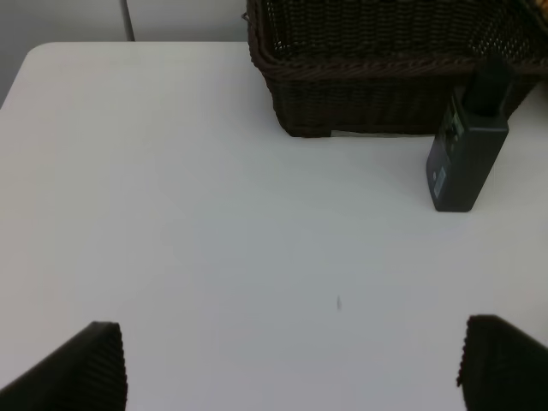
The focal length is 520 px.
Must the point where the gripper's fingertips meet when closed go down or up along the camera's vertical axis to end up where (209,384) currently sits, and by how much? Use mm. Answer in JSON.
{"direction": "down", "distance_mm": 95}

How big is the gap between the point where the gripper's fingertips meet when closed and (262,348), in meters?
0.276

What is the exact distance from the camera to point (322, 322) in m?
0.404

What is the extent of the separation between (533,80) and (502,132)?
0.367 ft

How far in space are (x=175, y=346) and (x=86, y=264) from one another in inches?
4.33

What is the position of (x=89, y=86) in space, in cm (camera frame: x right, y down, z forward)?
(-21.0, -13.6, 58.3)

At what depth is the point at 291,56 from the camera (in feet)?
2.027

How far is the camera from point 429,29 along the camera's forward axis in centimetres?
61.2

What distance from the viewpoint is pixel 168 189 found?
0.489m

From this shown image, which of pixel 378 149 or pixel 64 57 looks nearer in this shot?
pixel 378 149

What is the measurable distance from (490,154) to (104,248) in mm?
327

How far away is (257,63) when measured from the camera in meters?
0.463

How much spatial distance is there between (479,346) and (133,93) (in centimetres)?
53.2

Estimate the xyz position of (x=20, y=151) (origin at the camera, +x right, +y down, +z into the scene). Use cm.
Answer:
(-25.3, -5.6, 51.6)

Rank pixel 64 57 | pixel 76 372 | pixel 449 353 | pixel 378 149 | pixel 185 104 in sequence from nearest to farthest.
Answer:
pixel 76 372 < pixel 449 353 < pixel 378 149 < pixel 185 104 < pixel 64 57

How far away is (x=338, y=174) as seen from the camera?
508 mm

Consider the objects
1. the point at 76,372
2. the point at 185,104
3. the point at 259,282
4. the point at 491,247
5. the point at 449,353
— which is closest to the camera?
the point at 76,372

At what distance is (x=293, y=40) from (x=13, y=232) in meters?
0.371

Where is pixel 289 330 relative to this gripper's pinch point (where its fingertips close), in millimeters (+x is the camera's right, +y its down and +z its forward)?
(5, 64, 276)

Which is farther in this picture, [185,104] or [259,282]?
[185,104]

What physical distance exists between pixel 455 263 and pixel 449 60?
7.00 inches

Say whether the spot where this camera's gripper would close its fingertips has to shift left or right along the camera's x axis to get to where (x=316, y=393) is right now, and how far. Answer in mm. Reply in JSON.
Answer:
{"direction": "right", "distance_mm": 23}

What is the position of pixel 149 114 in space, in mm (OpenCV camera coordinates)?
(-138, -101, 557)

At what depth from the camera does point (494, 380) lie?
0.107m

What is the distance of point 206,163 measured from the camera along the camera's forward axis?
0.513 metres

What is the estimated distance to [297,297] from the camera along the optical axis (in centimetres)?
41.8

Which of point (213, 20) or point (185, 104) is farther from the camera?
point (213, 20)
